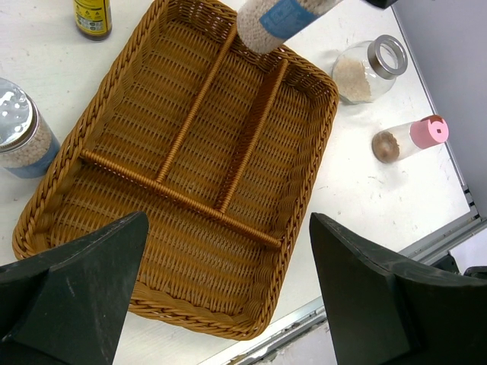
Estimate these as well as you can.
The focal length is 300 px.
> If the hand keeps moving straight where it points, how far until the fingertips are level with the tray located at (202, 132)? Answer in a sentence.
Looking down the gripper's axis, the fingertips are behind the tray located at (202, 132) by 247 millimetres.
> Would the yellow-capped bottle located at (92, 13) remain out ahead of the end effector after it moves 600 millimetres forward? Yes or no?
no
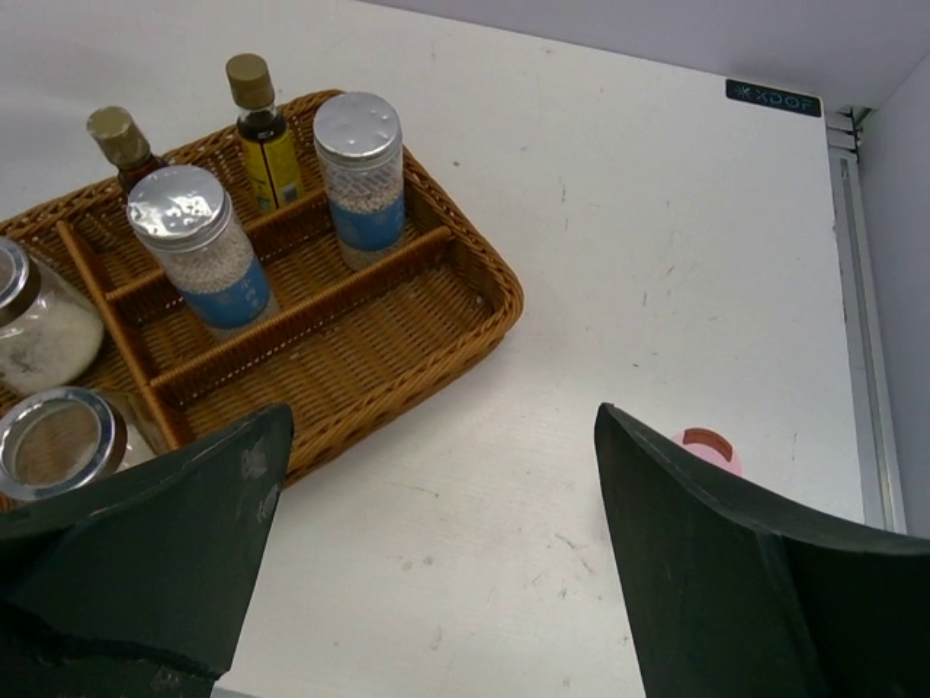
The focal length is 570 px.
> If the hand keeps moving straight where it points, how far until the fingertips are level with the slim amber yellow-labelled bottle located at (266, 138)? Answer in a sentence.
Looking down the gripper's axis, the fingertips are behind the slim amber yellow-labelled bottle located at (266, 138) by 312 millimetres.
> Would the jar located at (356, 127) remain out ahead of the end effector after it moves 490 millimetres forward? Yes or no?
no
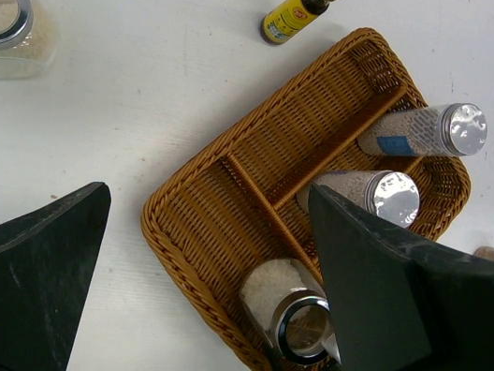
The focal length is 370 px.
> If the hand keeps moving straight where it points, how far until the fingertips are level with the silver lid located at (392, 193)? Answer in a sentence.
Looking down the gripper's axis, the fingertips are behind the silver lid located at (392, 193) by 112 millimetres.
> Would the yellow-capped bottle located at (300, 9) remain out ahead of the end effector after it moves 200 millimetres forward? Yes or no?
yes
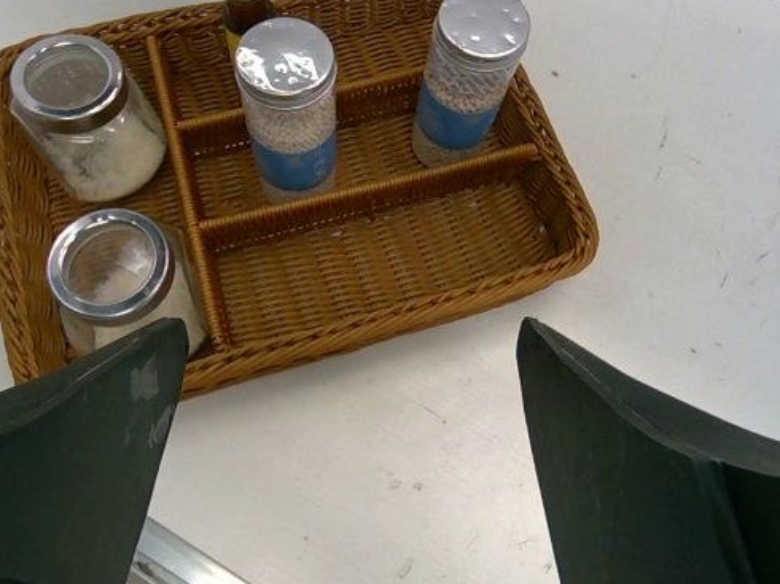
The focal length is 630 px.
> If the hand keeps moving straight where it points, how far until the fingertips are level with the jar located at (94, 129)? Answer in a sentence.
Looking down the gripper's axis, the fingertips are behind the jar located at (94, 129) by 239 millimetres.
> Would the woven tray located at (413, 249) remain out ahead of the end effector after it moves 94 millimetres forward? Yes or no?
yes
